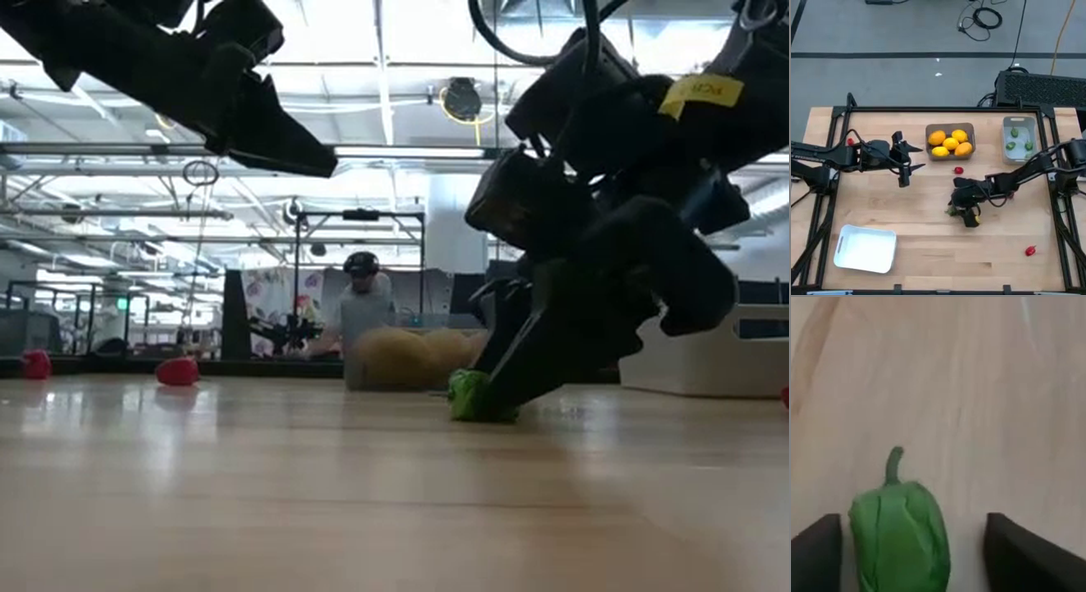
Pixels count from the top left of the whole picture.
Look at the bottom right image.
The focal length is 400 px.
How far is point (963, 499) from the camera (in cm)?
11.4
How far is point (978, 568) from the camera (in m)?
0.11
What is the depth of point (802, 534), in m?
0.09
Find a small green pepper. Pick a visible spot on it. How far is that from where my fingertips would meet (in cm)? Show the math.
Where the fingertips would meet: at (917, 533), depth: about 10.9 cm
Small green pepper: at (899, 557), depth: about 9.3 cm
Forward = object depth - fingertip depth = 9.3 - 10.9 = -1.6 cm
Right of the fingertips: about -0.6 cm
Down from the fingertips: about 0.3 cm
Distance = sqrt(forward^2 + right^2 + down^2) = sqrt((-1.6)^2 + (-0.6)^2 + 0.3^2) = 1.7 cm
